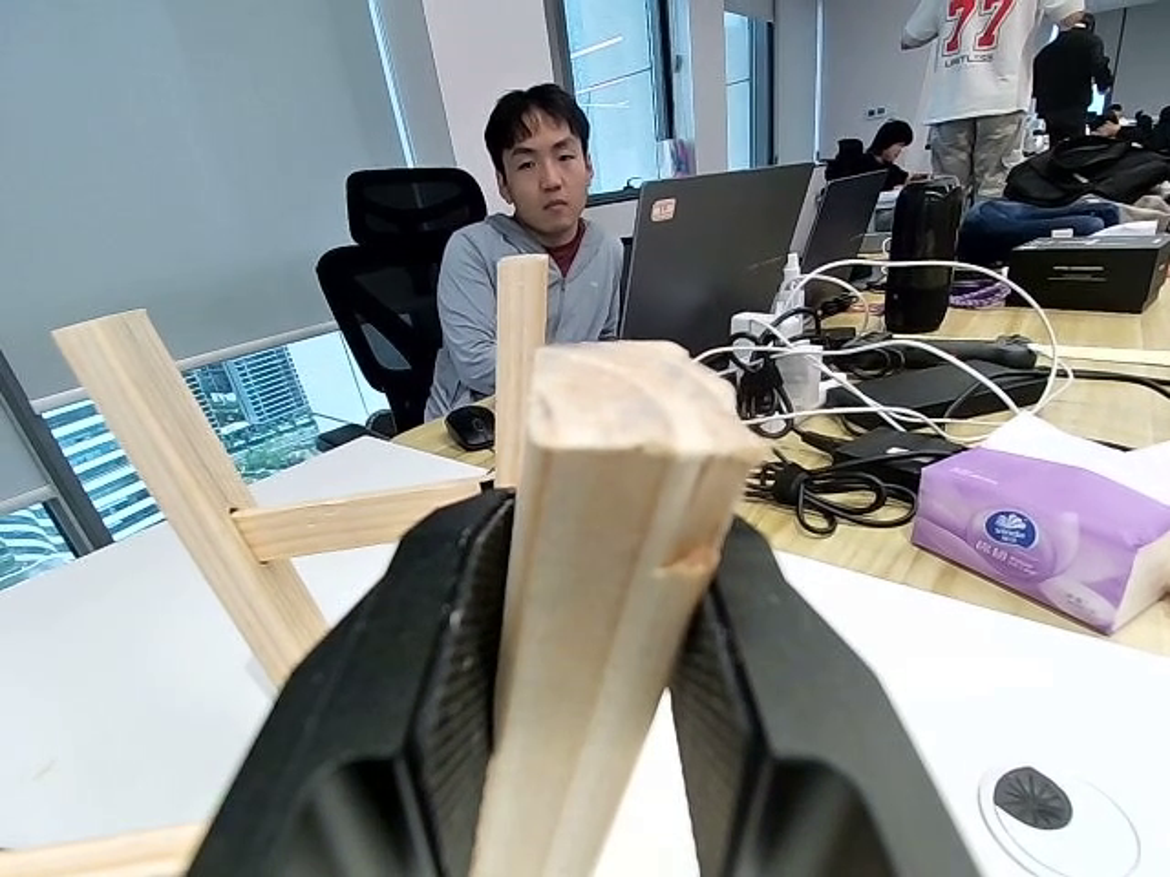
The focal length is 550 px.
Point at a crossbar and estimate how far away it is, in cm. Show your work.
Location: (359, 517)
Edge pixels: (358, 496), (365, 545)
Apparent size = √((365 - 358)² + (545 - 496)²) = 49 px
Actual size ≈ 1.8 cm
Depth = focal length × actual size / apparent size = 550 × 1.8 / 49 = 20.2 cm
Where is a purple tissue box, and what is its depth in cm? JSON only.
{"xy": [1035, 528], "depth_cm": 31.7}
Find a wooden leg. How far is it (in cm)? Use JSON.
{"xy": [613, 479], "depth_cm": 6.1}
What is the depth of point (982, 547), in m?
0.345
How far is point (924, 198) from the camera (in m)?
0.780
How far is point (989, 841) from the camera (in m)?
0.195
